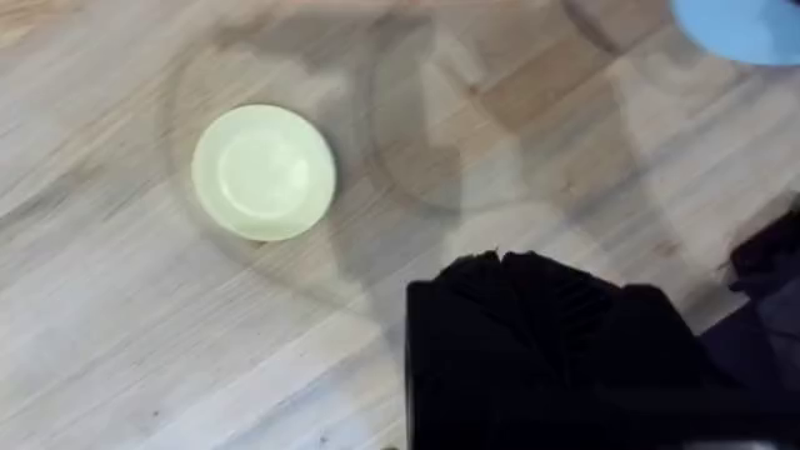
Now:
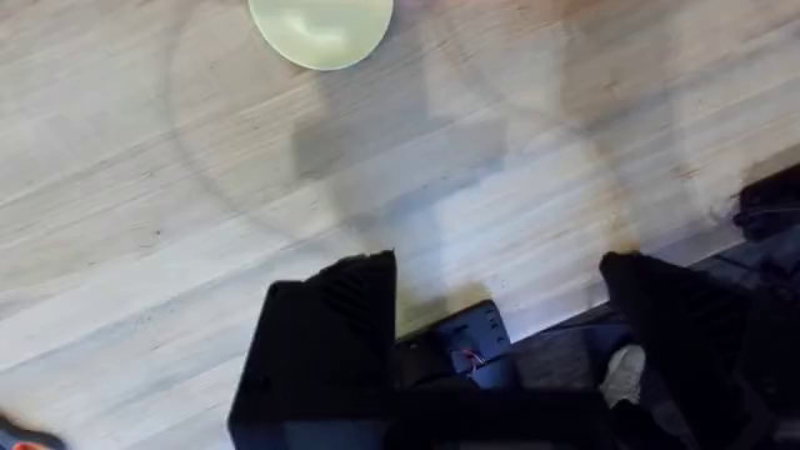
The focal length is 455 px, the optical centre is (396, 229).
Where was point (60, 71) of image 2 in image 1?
[43, 292]
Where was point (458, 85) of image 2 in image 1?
[415, 221]
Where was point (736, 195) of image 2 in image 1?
[725, 264]
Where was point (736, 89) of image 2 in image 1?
[696, 162]
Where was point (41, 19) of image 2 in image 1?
[20, 252]
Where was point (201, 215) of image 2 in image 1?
[194, 389]
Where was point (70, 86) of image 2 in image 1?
[54, 302]
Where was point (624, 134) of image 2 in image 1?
[592, 228]
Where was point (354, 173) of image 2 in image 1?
[332, 320]
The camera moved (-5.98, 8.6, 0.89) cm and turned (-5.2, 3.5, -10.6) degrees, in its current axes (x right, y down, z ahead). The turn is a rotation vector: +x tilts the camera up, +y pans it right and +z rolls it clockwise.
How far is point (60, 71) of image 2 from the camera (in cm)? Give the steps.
Match in image 1: (43, 292)
Lens distortion: small
Without the rotation = (43, 292) rotated by (5.2, -3.5, 10.6) degrees = (-5, 181)
Shift in y = 181 - 71 = 110 px
Pixels from centre = 181 - 229 = -48 px
Depth = (focal length × move down - pixels from centre × move ahead) / shift = (455 × 8.6 - (-48) × 0.89) / 110 = (3913 - (-42.72)) / 110 = 3955.72 / 110 = 36.0 cm
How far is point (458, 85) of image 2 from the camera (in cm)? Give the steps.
Match in image 1: (415, 221)
Lens distortion: small
Without the rotation = (415, 221) rotated by (5.2, -3.5, 10.6) degrees = (392, 181)
Shift in y = 181 - 85 = 96 px
Pixels from centre = 181 - 229 = -48 px
Depth = (focal length × move down - pixels from centre × move ahead) / shift = (455 × 8.6 - (-48) × 0.89) / 96 = (3913 - (-42.72)) / 96 = 3955.72 / 96 = 41.2 cm
